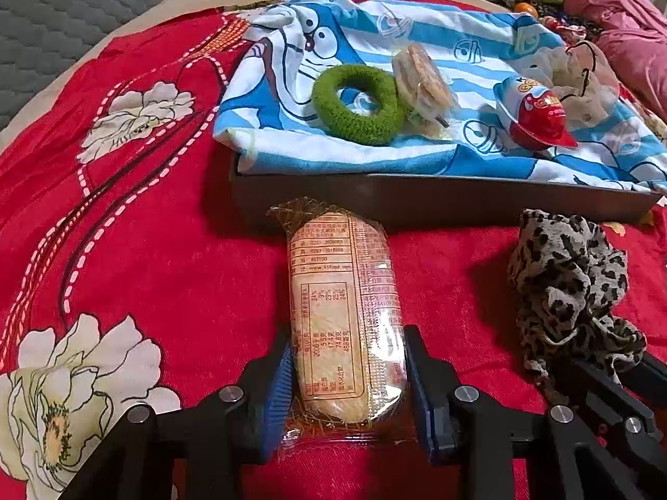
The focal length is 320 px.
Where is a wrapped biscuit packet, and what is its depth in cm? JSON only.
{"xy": [342, 310], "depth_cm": 10.6}
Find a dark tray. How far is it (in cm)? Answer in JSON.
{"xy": [410, 201], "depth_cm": 14.4}
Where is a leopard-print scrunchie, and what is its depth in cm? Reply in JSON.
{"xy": [565, 279], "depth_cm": 10.2}
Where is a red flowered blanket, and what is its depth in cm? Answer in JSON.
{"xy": [151, 227], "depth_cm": 14.1}
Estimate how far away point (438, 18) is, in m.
0.257
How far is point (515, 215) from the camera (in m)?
0.160
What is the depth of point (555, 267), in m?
0.104
